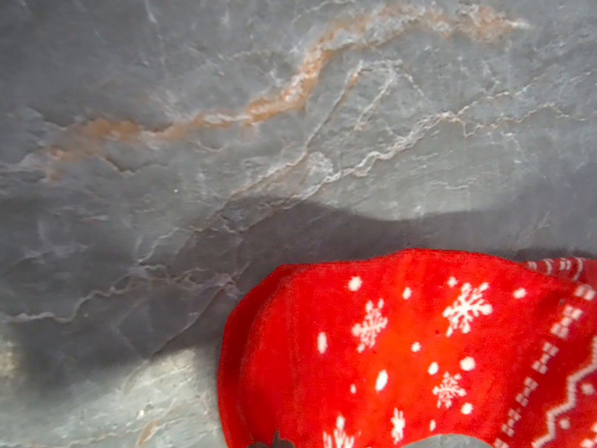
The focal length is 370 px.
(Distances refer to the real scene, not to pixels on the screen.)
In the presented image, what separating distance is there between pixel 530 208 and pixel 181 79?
0.538 feet

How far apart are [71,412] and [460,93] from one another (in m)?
0.168

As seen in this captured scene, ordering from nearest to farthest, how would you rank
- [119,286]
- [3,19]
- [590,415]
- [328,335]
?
1. [3,19]
2. [119,286]
3. [328,335]
4. [590,415]

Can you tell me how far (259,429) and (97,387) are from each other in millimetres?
50

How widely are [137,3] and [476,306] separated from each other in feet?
0.508

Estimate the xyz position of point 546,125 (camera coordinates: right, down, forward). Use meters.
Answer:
(0.106, -0.039, 0.179)

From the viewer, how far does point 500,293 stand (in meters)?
0.163

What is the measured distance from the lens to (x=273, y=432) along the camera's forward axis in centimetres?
10.6

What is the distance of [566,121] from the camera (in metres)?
0.185

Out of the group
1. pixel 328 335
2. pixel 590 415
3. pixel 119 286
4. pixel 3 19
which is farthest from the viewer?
pixel 590 415

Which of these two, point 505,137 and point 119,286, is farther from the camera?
point 505,137

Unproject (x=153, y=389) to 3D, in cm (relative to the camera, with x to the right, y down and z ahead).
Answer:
(-4.7, 5.0, 11.2)

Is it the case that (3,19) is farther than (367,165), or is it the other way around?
(367,165)

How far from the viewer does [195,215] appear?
0.109m

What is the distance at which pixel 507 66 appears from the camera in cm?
16.0

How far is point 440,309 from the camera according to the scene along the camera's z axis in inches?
6.01

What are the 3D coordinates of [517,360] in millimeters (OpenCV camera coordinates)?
(94, 56, 169)

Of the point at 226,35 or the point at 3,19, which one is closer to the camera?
the point at 3,19

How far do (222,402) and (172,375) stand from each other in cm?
1.9

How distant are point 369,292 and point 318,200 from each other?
0.036 m

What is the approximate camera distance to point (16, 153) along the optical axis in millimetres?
85

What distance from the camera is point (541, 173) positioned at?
184 millimetres

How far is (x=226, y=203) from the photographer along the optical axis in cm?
11.3
